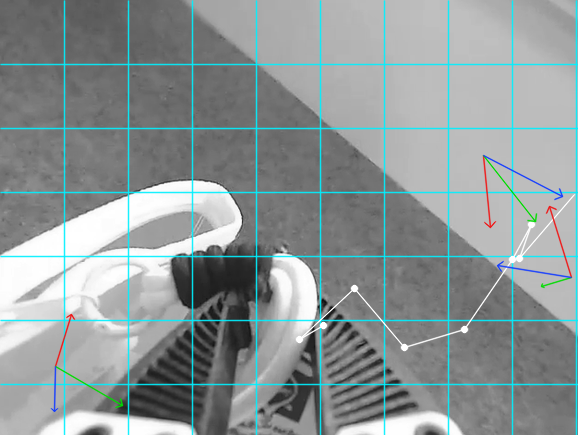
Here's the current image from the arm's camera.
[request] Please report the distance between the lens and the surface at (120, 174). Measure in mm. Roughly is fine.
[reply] ~407 millimetres.
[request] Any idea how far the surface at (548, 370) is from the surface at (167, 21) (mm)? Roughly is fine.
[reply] ~601 millimetres.
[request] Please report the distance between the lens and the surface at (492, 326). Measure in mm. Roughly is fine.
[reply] ~417 millimetres.
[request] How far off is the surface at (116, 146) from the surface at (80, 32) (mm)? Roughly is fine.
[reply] ~180 millimetres.
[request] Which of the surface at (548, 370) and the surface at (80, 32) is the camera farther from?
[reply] The surface at (80, 32).
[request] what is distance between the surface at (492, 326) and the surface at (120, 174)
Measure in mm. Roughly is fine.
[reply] ~398 millimetres.
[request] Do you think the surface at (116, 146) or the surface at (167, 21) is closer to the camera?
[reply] The surface at (116, 146).
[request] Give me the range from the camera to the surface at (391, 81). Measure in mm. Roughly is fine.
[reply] ~433 millimetres.
